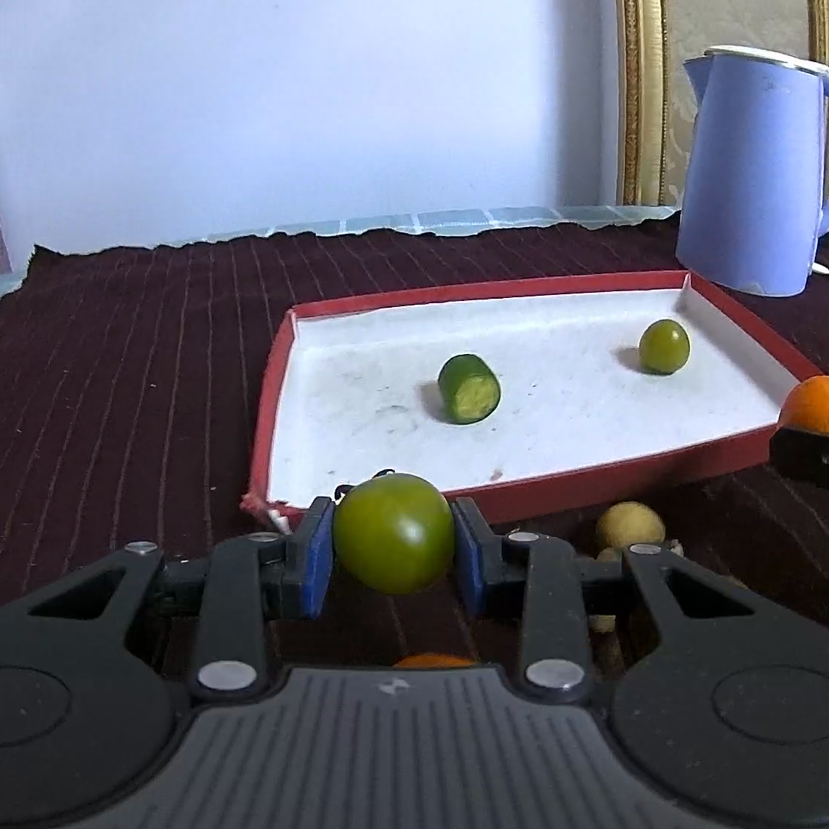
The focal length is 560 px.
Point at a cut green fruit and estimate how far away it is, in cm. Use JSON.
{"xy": [470, 390], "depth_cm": 30.5}
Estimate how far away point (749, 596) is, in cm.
7.0
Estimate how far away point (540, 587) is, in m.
0.08
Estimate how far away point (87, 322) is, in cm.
47.9
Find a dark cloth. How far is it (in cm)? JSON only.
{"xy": [92, 420], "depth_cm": 34.1}
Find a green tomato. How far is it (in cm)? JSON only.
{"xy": [391, 528], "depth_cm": 13.0}
